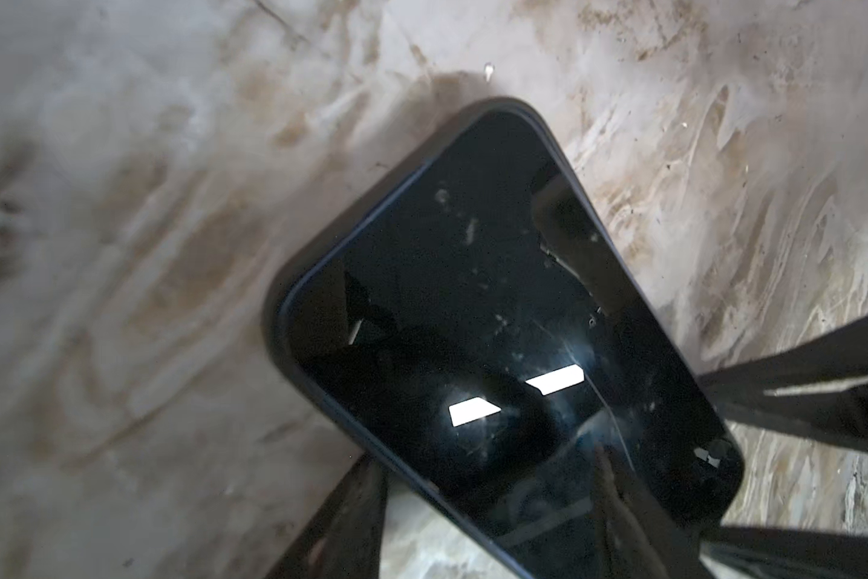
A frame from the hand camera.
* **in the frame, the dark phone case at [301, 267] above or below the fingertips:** above
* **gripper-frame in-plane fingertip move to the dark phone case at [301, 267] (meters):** left: 0.035, then up: 0.048
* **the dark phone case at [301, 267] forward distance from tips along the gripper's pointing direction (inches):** 0.3
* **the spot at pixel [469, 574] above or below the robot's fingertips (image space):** below
